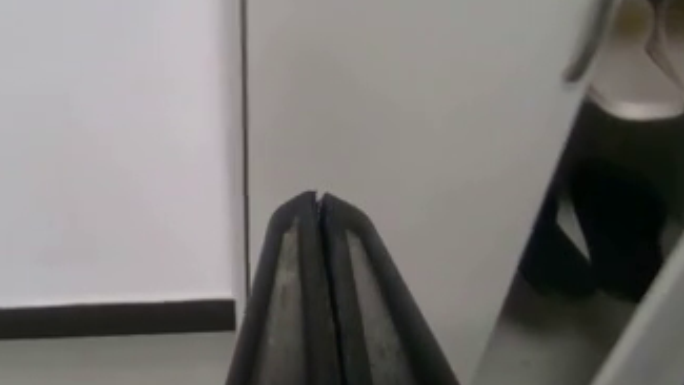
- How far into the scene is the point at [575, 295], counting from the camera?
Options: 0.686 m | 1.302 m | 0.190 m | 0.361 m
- 0.686 m
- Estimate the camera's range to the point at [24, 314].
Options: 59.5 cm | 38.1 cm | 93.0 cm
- 93.0 cm
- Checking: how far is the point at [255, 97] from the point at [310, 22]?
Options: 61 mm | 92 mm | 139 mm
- 61 mm
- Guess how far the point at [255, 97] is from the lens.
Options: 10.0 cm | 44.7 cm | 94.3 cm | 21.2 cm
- 44.7 cm
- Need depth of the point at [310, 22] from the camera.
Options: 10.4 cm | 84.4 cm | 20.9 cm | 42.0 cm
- 42.0 cm
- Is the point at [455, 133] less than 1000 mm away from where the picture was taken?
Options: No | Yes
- Yes
